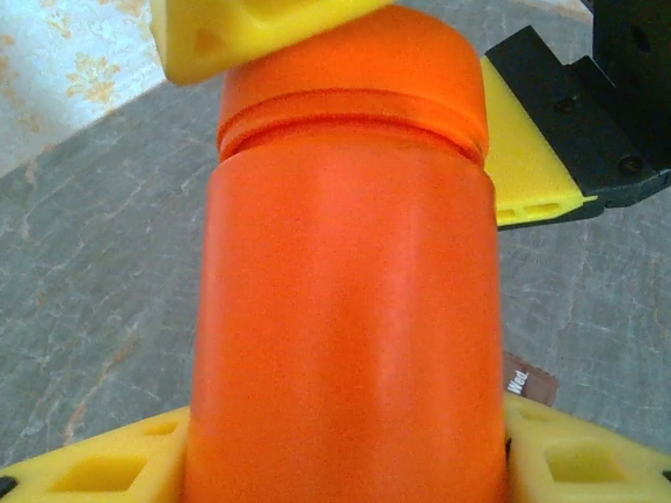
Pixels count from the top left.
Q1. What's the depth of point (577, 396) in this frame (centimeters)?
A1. 28 cm

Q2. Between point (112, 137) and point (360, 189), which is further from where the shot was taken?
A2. point (112, 137)

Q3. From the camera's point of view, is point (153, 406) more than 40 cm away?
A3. no

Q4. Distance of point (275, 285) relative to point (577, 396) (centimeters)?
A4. 28 cm

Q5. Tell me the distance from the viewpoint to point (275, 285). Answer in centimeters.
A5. 6 cm

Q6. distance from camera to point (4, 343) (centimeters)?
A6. 33 cm

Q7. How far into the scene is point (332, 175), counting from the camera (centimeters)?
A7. 6 cm

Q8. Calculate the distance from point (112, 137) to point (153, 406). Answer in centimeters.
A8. 29 cm

